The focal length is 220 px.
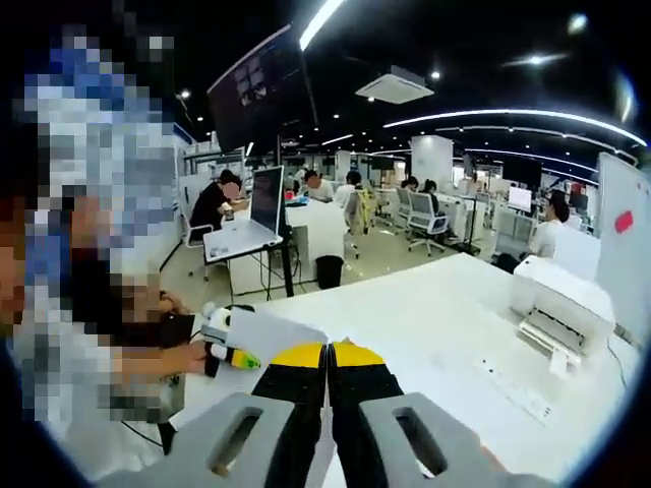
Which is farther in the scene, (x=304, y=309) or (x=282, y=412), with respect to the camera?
(x=304, y=309)

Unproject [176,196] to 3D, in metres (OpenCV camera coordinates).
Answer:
(-2.850, -0.949, 3.263)

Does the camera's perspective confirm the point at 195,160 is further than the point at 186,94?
Yes

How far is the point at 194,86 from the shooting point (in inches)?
82.77

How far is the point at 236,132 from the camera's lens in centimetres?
72.0

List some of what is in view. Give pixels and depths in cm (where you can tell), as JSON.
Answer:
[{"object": "white printer", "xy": [565, 300]}, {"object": "papers", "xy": [273, 334], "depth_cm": 28.9}, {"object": "table", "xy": [427, 315], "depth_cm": 51.8}]

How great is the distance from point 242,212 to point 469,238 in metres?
3.431

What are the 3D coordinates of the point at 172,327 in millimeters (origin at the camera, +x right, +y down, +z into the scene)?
(-605, 320, 635)

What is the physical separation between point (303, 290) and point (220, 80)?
1.873 metres

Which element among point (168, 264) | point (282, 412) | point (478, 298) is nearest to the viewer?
point (282, 412)

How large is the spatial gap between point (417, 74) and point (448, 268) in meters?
2.984

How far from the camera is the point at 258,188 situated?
83.8 cm

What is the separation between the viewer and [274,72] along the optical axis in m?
0.480

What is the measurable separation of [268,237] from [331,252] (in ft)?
5.096

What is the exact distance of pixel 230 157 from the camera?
3.982 metres

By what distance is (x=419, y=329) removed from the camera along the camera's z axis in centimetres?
46.9

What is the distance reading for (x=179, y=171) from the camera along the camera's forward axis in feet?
10.963

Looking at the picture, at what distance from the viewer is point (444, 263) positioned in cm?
83.2
